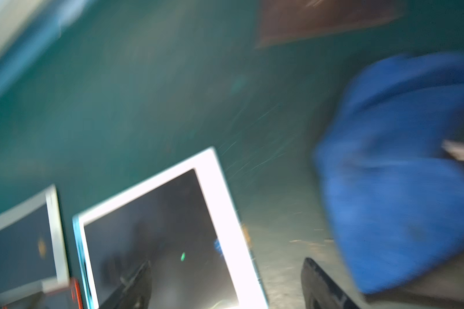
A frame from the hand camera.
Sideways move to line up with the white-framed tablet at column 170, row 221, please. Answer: Approximately 7.3 cm left.
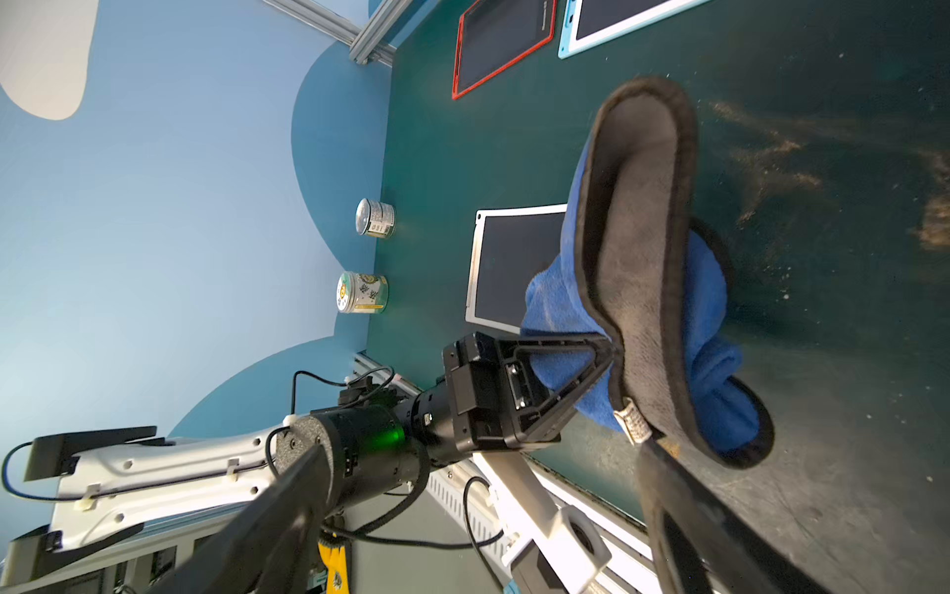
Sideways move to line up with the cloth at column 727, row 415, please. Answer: Approximately 13.7 cm right.
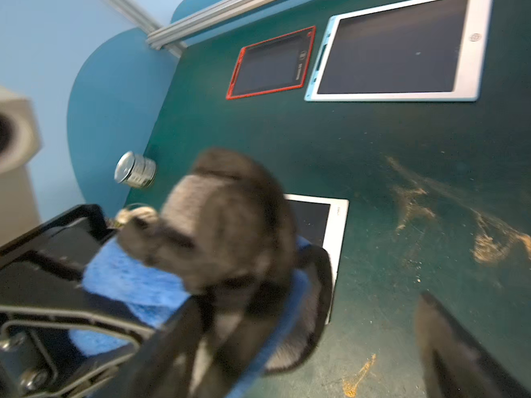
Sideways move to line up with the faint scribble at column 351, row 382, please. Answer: Approximately 5.7 cm right.
